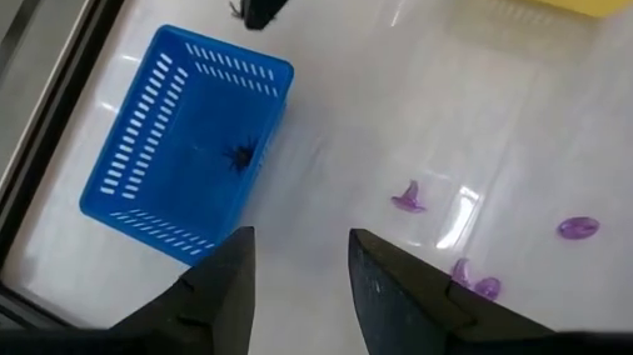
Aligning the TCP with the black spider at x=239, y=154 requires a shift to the left.
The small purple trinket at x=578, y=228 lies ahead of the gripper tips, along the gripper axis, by 6 in.
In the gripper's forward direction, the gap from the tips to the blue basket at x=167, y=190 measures 9 in.
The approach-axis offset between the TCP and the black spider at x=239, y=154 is 9 in.
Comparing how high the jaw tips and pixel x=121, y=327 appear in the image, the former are higher.
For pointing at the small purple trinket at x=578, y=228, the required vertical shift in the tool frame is down.
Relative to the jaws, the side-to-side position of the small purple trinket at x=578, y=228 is 8 in to the right.
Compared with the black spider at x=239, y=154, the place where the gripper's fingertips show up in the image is lower.
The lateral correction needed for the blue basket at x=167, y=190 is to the left.
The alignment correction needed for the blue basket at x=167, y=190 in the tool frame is 4 in to the left and 3 in down.
